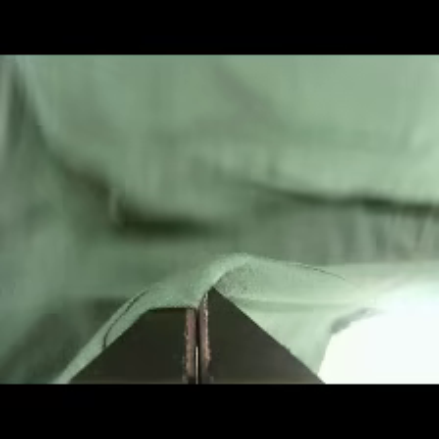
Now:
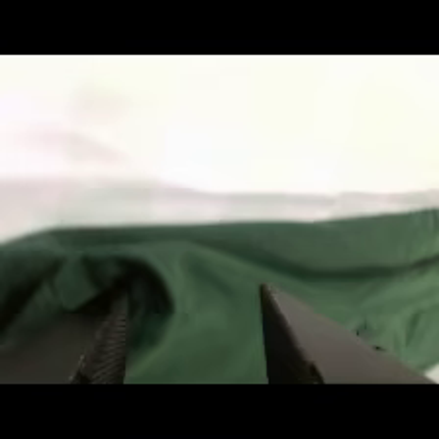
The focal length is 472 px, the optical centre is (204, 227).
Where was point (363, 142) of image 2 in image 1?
out of view
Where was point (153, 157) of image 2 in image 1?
out of view
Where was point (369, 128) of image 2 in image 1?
out of view
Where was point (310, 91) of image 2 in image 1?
out of view
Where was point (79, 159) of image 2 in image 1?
out of view
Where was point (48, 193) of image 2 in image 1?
out of view
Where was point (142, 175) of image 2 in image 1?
out of view
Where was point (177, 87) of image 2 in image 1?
out of view
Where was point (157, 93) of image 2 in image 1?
out of view
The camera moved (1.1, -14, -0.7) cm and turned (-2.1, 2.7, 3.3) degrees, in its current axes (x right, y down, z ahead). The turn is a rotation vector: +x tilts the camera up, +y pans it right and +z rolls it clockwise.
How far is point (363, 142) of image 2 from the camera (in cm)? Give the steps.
In image 1: out of view, so can't triangulate
Depth ~ 26.8 cm
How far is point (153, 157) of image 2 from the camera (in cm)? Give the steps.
In image 1: out of view, so can't triangulate
Depth ~ 19.0 cm
